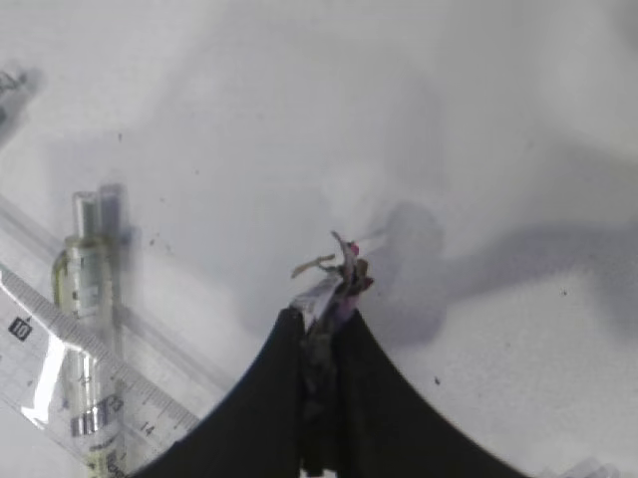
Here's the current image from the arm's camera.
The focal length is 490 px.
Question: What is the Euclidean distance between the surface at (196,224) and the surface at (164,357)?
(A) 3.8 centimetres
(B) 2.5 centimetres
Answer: A

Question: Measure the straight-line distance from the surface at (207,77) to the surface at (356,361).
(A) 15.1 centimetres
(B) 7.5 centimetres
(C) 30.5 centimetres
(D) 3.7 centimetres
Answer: B

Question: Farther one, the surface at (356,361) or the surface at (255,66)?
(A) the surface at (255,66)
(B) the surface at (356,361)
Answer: A

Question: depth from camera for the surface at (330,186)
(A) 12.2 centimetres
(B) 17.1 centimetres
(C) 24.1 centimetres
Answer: A

